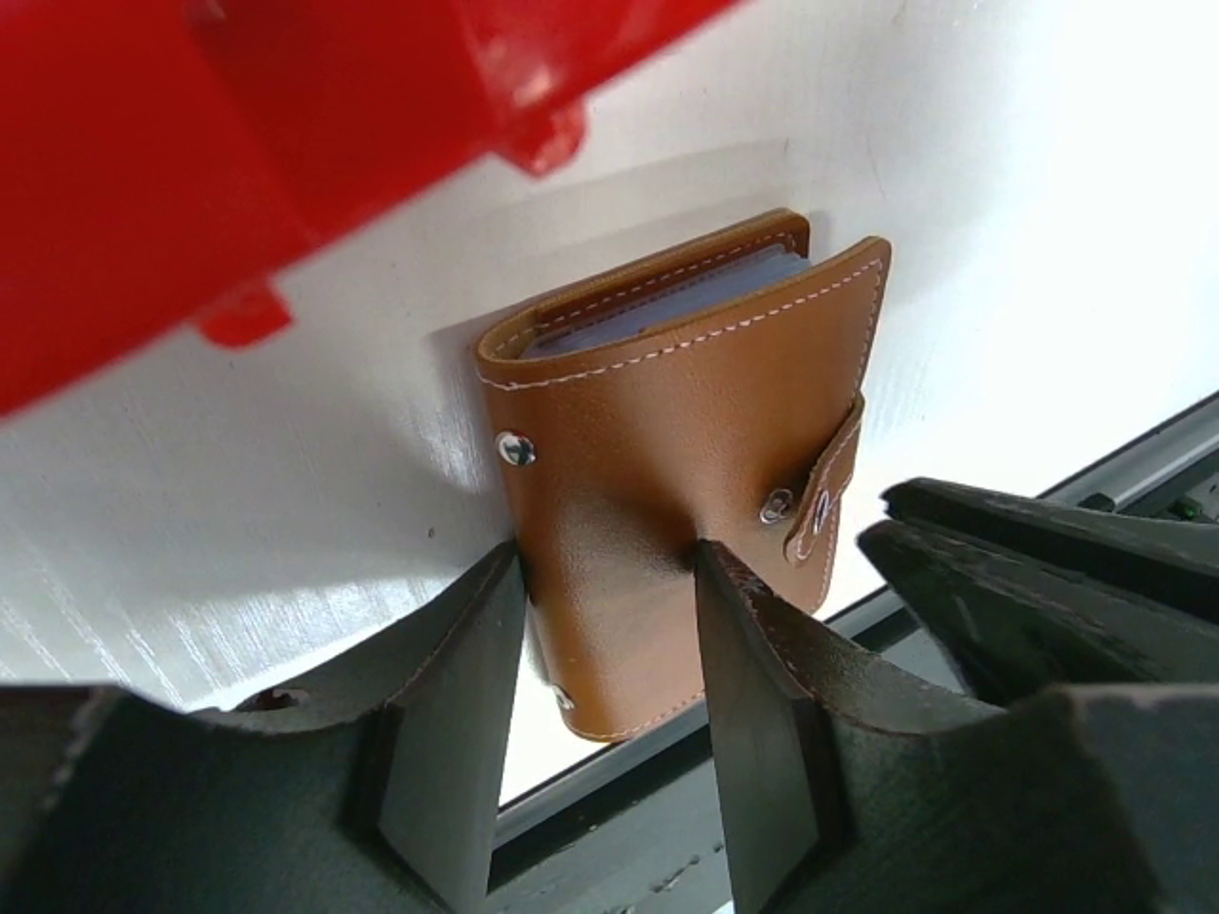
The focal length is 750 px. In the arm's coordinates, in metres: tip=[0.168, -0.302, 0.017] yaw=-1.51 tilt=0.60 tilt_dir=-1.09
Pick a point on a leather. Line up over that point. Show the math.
Leather: at (667, 433)
Where the gripper would land: (605, 554)
Offset right in the picture ≈ 0.007 m
Offset up in the picture ≈ 0.032 m
Picture right, in the arm's axes = (cos(yaw), sin(yaw)) = (cos(-1.51), sin(-1.51)) = (0.061, -0.998)
Picture up, in the arm's axes = (-sin(yaw), cos(yaw)) = (0.998, 0.061)
Move = offset right × picture right + offset up × picture up = 0.007 × (0.061, -0.998) + 0.032 × (0.998, 0.061) = (0.032, -0.005) m
Target = tip + move = (0.168, -0.302) + (0.032, -0.005) = (0.200, -0.307) m
Length of the move = √(0.032² + (-0.005)²) = 0.032 m
Lined up to begin with (within 0.02 m)? 0.032 ≥ 0.02, so no
